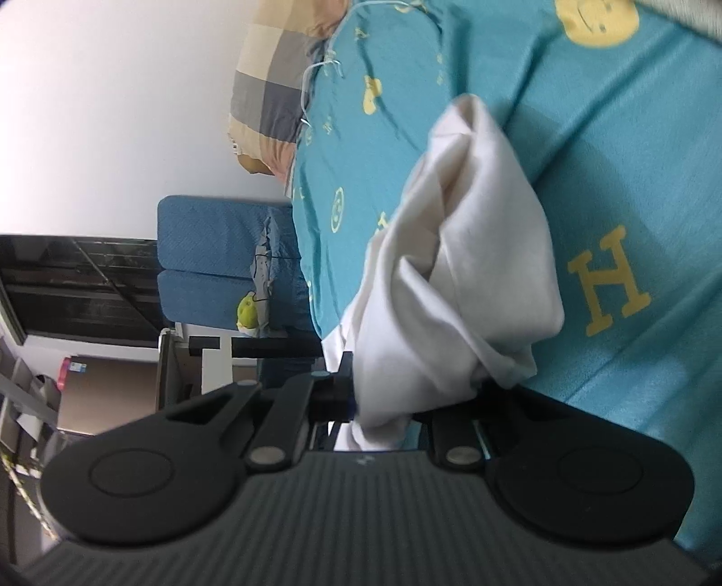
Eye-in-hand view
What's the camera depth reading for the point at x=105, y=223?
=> 1.2 m.
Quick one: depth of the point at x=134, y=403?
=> 1.6 m.
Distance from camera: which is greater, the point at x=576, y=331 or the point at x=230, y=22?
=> The point at x=230, y=22.
